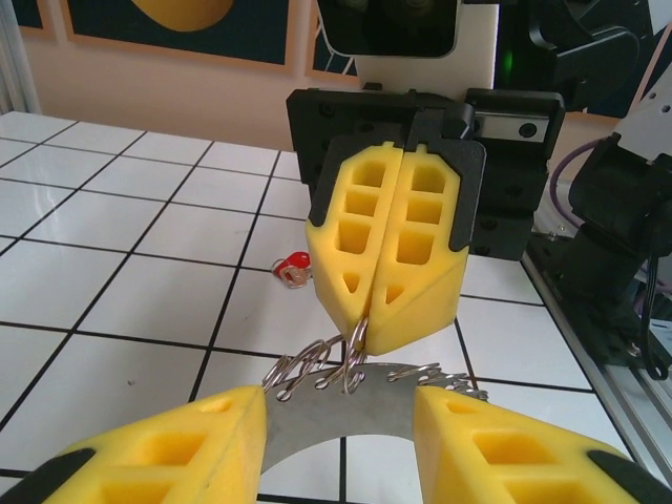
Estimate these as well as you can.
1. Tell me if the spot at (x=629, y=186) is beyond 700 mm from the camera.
No
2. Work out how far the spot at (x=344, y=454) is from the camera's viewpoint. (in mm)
Around 255 mm.
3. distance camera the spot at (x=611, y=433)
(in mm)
Somewhere near 294 mm.
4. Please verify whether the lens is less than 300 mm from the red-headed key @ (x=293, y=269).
No
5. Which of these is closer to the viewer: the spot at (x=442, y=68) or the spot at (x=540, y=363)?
Looks like the spot at (x=442, y=68).
